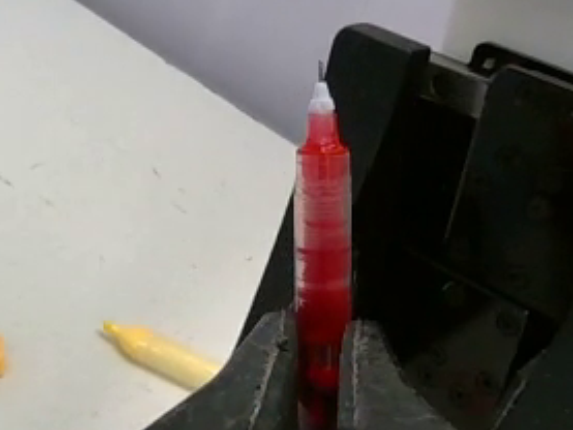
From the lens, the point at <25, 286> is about 20.6 inches away.
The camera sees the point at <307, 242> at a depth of 5.5 inches.
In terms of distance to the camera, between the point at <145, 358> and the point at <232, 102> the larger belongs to the point at <232, 102>.
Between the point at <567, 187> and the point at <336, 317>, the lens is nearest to the point at <336, 317>.
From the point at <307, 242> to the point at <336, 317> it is 0.6 inches.
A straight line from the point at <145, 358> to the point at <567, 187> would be 15.1 inches long.
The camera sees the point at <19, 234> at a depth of 21.9 inches.
